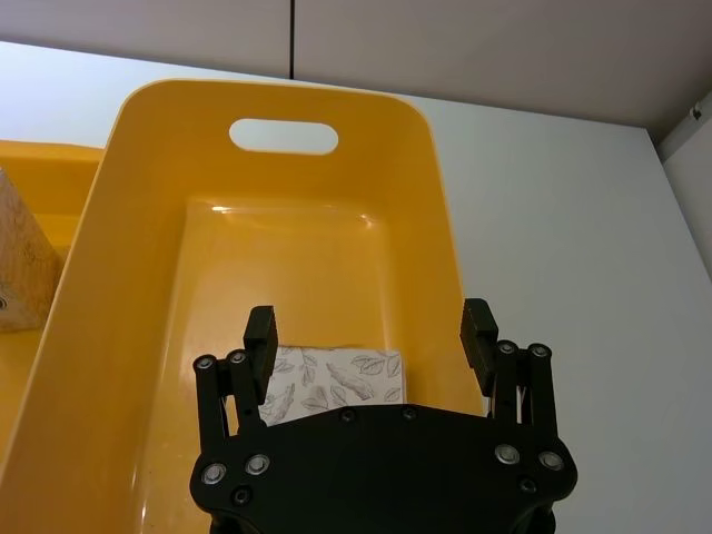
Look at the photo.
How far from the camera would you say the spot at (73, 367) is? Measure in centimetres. That's 21.5 cm.
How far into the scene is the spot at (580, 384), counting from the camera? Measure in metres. The depth is 0.367 m.
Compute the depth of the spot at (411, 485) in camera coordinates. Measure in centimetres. It's 10.1 cm away.
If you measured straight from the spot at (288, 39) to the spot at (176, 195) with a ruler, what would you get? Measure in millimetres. Just about 207 mm.
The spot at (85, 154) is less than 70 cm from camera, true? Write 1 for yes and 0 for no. 1
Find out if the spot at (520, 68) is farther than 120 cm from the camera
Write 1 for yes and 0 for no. 0
